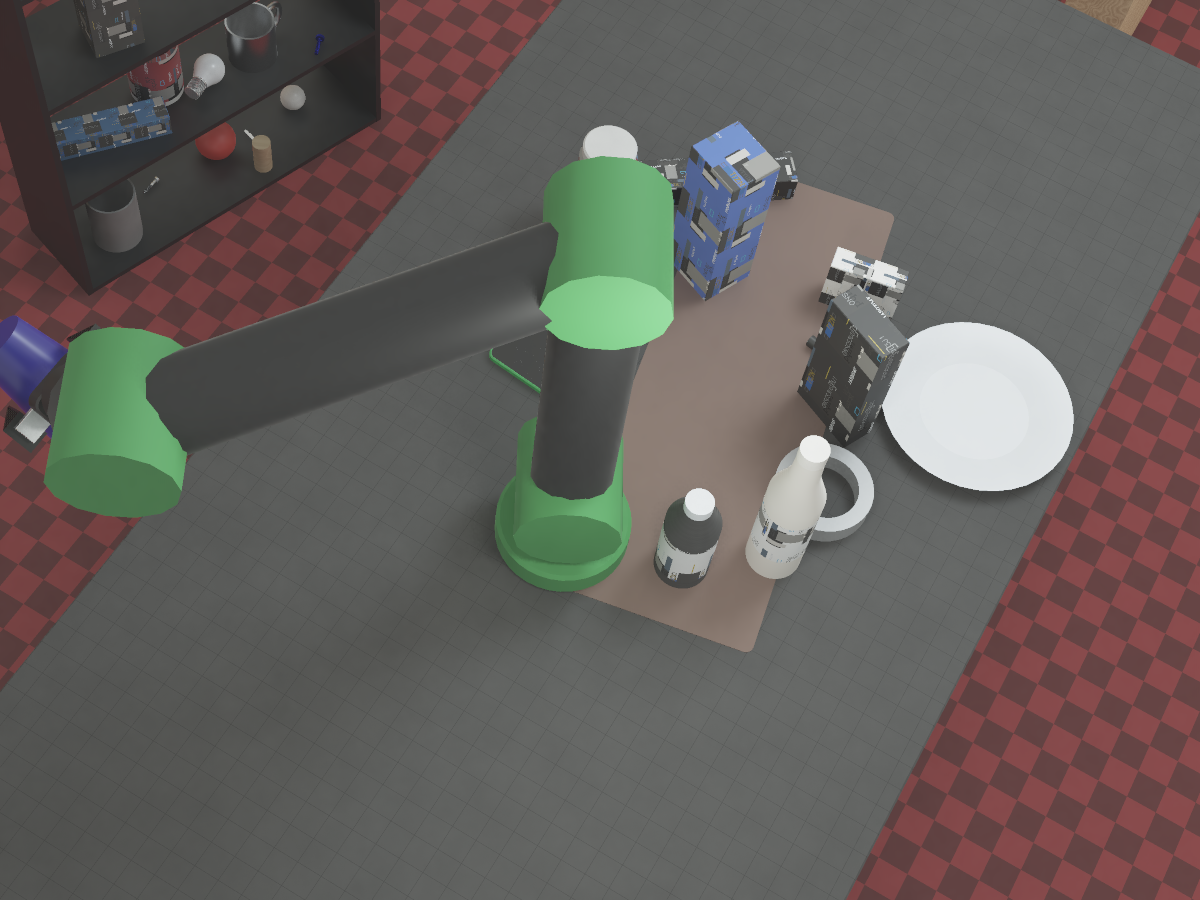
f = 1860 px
Input: How much distance lies between the bottle at (789, 512) and pixel (497, 642), point to point?
Output: about 0.33 meters
Input: Does pixel (1172, 250) or pixel (41, 560) sit farther from the camera?
Output: pixel (41, 560)
Input: Tell me the distance from the viewpoint to pixel (931, 338).
Output: about 2.13 meters
